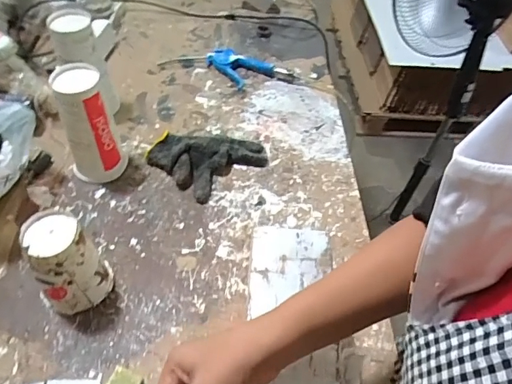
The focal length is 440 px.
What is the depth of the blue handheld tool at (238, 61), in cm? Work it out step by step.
Edge pixels: (207, 54), (292, 83)
Real span across the line of sight ≈ 17.9 cm
Span in pixels = √((292 − 207)² + (83 − 54)²) = 90 px
Depth = focal length × real span ÷ span in pixels = 440 × 17.9 ÷ 90 = 87.5 cm
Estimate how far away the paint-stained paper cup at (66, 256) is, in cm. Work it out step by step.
Edge pixels: (32, 215), (94, 307)
Real span across the line of sight ≈ 13.5 cm
Span in pixels = √((94 − 32)² + (307 − 215)²) = 111 px
Depth = focal length × real span ÷ span in pixels = 440 × 13.5 ÷ 111 = 53.5 cm
